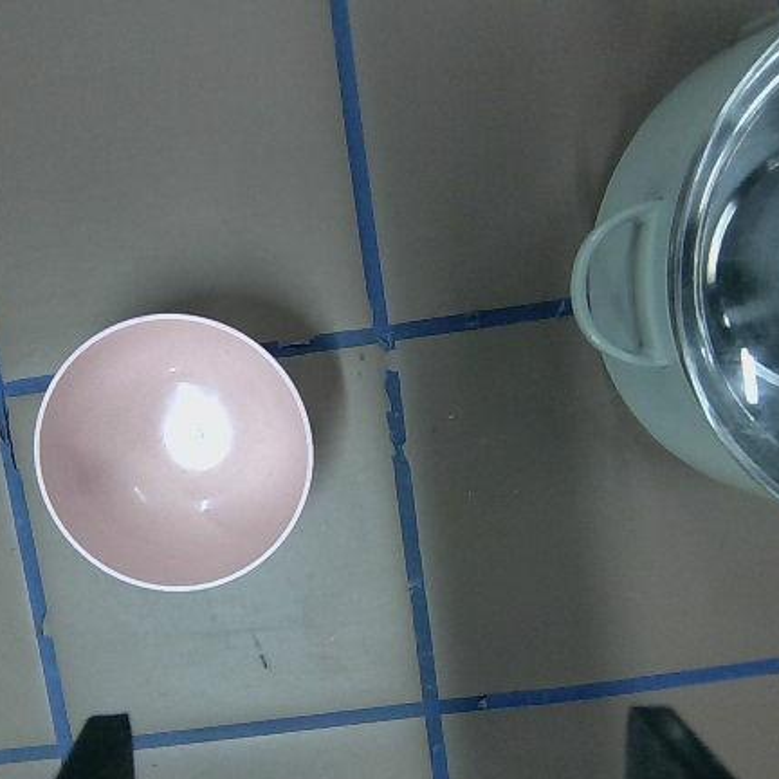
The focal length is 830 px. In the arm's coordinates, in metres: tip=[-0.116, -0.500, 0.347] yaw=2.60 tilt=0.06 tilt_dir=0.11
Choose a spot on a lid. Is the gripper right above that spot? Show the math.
Lid: at (776, 278)
Going straight down, the gripper lands at: (357, 449)
Gap right in the picture ≈ 0.216 m
Gap up in the picture ≈ 0.097 m
Picture right, in the arm's axes = (cos(yaw), sin(yaw)) = (cos(2.60), sin(2.60)) = (-0.857, 0.516)
Picture up, in the arm's axes = (-sin(yaw), cos(yaw)) = (-0.516, -0.857)
Move = gap right × picture right + gap up × picture up = 0.216 × (-0.857, 0.516) + 0.097 × (-0.516, -0.857) = (-0.235, 0.028) m
Goal = tip + move = (-0.116, -0.500) + (-0.235, 0.028) = (-0.351, -0.472) m
Distance to move = √((-0.235)² + 0.028²) = 0.237 m
Lined up (within 0.02 m)? 0.237 ≥ 0.02, so no
